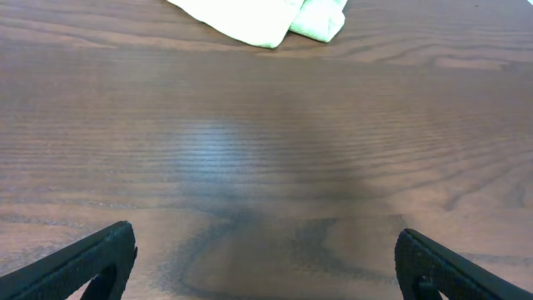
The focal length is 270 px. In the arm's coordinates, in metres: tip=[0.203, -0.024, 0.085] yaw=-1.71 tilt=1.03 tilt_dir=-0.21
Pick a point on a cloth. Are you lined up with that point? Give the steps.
Cloth: pixel (256, 21)
Where the gripper would land if lowered straight down: (246, 285)
Gap right in the image: about -0.002 m
Gap up in the image: about 0.258 m
Image right, in the arm's axes = (cos(yaw), sin(yaw)) = (cos(-1.71), sin(-1.71)) = (-0.139, -0.990)
Image up, in the arm's axes = (-sin(yaw), cos(yaw)) = (0.990, -0.139)
Move = gap right * image right + gap up * image up = -0.002 * (-0.139, -0.990) + 0.258 * (0.990, -0.139) = (0.256, -0.034) m
Goal = tip + move = (0.203, -0.024) + (0.256, -0.034) = (0.459, -0.058) m
Distance to move = sqrt(0.256^2 + (-0.034)^2) = 0.258 m
Lined up (within 0.02 m)? 0.258 >= 0.02, so no
